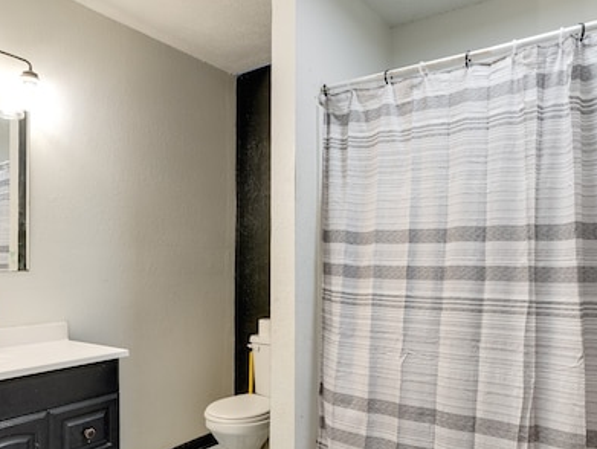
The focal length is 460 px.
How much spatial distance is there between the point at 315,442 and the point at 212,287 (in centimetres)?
140

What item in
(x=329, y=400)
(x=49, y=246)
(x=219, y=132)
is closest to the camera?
(x=329, y=400)

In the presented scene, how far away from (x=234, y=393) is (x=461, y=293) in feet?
6.69

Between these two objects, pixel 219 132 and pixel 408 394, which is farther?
pixel 219 132

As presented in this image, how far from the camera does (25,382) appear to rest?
168 centimetres

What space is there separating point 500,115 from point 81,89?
1990 mm

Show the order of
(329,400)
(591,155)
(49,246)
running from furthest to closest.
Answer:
(49,246) > (329,400) > (591,155)

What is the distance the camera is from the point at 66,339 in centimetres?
223

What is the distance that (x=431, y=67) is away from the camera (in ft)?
6.50

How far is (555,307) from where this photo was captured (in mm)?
1461

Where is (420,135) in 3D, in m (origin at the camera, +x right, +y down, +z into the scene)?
(0.46, -0.33, 1.79)

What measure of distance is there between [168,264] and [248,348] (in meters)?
0.80

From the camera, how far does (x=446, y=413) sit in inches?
62.5

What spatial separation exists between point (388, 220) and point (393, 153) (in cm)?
26

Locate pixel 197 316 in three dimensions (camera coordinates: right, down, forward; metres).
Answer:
(-0.65, 0.61, 2.95)

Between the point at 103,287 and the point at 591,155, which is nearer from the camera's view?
the point at 591,155

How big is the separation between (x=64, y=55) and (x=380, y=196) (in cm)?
172

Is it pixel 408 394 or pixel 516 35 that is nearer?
pixel 408 394

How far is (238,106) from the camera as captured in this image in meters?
3.34

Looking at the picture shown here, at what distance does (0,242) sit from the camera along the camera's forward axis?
2.08 metres

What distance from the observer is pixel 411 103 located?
1831 mm

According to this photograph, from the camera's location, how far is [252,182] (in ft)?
10.5

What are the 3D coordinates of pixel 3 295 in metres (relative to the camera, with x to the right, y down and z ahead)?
(-1.31, 0.32, 2.06)
